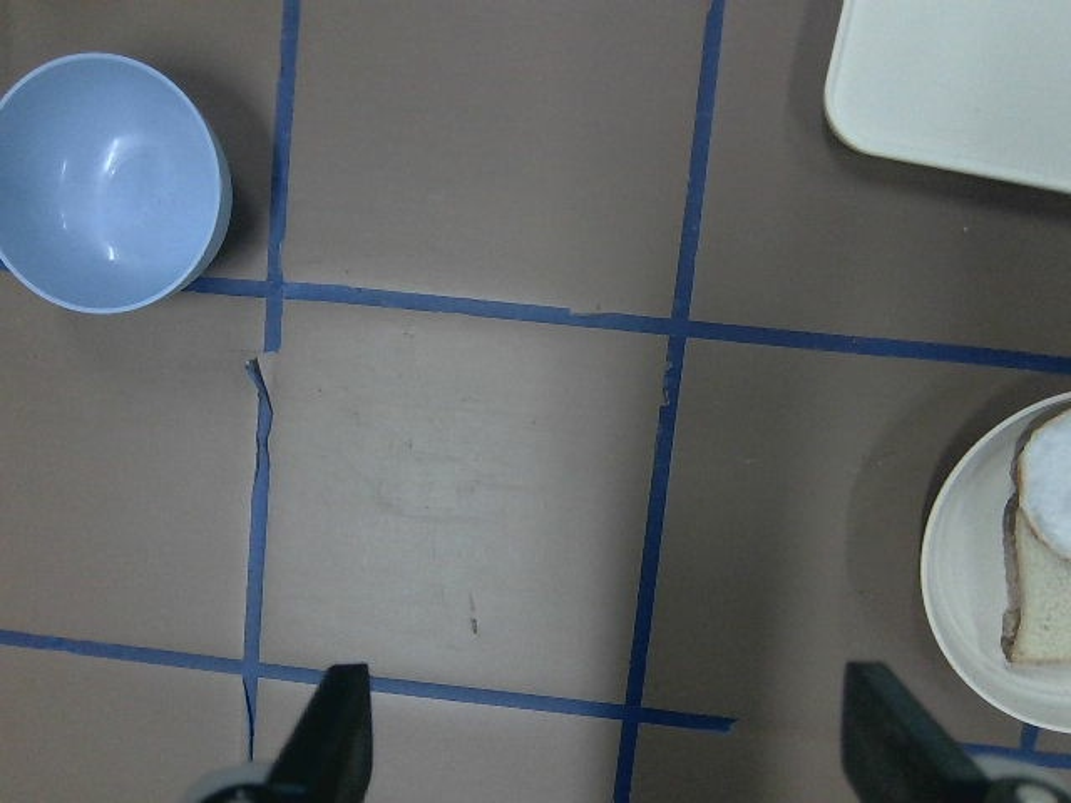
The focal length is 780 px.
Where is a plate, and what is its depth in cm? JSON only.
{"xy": [964, 589], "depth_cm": 45.4}
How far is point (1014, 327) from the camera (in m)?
0.445
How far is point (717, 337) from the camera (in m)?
0.455
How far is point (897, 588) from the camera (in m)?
0.465
